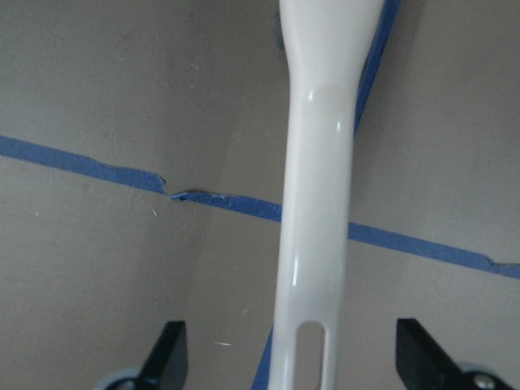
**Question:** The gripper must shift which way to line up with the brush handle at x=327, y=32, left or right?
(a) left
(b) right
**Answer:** b

